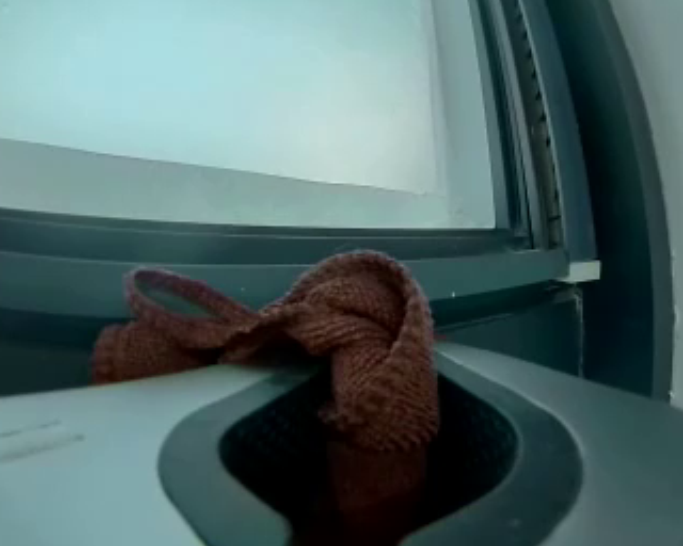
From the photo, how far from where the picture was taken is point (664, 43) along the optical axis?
11.5 cm

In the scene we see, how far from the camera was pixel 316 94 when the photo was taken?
0.589ft

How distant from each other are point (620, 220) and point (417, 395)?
16.1 centimetres

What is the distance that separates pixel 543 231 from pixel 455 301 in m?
0.076

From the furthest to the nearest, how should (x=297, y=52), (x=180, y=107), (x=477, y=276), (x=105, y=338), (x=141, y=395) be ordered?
(x=297, y=52) > (x=180, y=107) > (x=477, y=276) > (x=105, y=338) > (x=141, y=395)

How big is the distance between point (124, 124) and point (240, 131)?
0.062m

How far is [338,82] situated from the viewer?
18.4cm

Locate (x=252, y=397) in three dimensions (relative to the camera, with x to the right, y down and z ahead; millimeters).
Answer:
(-21, 29, 76)

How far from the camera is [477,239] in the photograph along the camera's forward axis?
0.152 meters

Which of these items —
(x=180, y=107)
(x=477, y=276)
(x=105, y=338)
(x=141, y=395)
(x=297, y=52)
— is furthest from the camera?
(x=297, y=52)

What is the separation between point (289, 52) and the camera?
17.0 cm

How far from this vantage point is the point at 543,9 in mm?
138

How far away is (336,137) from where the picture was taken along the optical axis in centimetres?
18.6

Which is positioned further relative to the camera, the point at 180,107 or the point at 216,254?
the point at 180,107

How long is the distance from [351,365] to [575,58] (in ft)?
0.728

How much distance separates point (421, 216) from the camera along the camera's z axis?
206mm

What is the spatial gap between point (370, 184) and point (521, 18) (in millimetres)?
150

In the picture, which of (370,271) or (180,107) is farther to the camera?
(180,107)

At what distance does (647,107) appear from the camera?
139mm

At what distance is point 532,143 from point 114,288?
205 mm

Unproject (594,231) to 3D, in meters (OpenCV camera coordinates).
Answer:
(0.138, -0.016, 0.147)

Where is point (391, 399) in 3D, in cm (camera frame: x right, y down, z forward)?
(1.1, 3.1, 7.8)

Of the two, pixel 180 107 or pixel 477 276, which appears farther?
pixel 180 107
